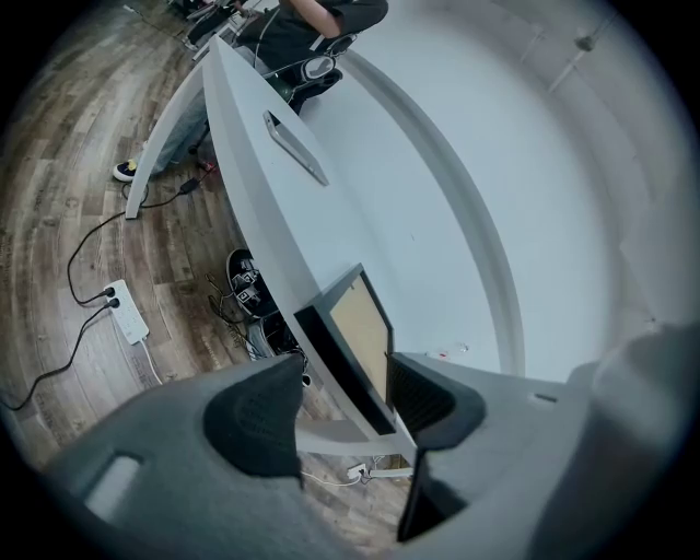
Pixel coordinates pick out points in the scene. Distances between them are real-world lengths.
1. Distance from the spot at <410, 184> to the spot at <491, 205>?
21.3in
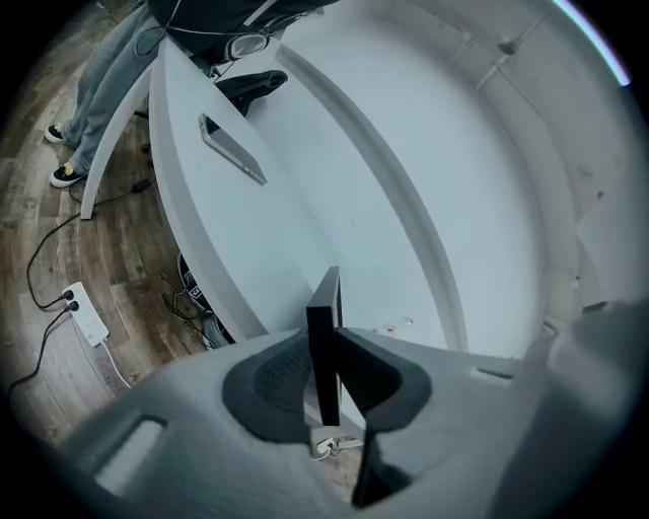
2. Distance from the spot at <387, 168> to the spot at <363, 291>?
38.7in
